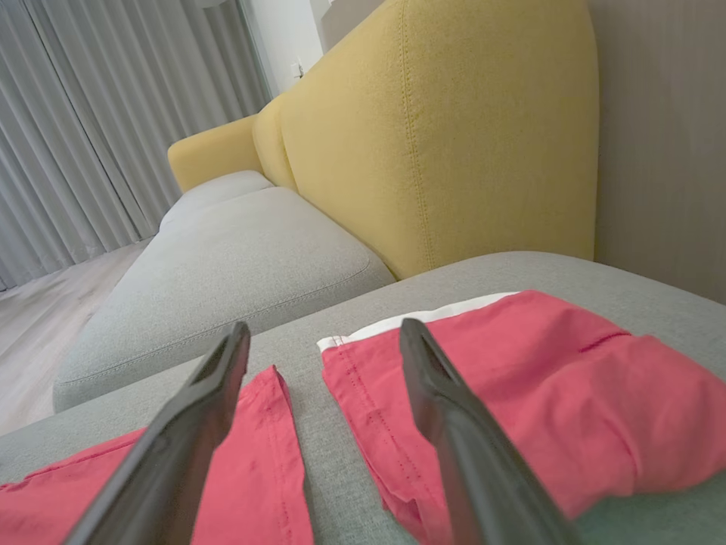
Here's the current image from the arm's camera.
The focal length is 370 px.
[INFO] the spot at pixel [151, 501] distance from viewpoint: 2.1 inches
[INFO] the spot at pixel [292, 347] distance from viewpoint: 13.2 inches
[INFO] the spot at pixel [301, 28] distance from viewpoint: 69.4 inches
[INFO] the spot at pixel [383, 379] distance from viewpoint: 8.5 inches
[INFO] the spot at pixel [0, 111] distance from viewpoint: 102.3 inches
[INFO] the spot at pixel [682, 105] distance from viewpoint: 19.3 inches
